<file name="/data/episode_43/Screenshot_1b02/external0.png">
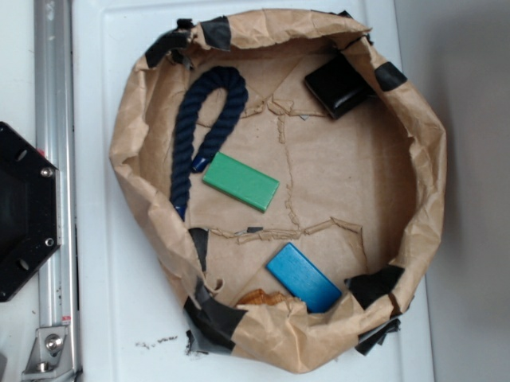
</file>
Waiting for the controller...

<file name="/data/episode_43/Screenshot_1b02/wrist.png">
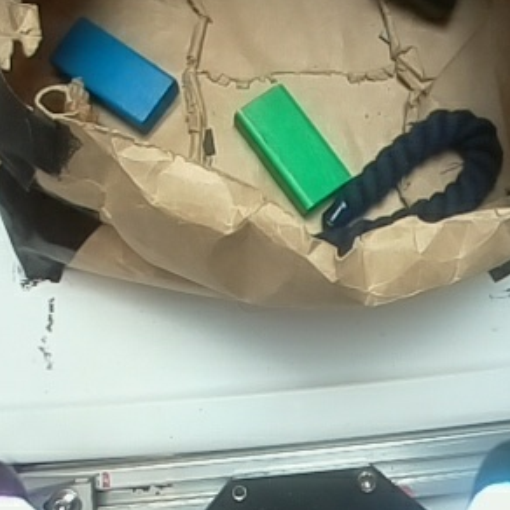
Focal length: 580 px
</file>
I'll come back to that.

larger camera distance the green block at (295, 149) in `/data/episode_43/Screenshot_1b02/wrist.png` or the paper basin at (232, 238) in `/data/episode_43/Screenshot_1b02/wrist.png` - The green block
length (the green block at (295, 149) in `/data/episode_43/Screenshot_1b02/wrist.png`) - 65 millimetres
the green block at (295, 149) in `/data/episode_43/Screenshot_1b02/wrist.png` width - 34 millimetres
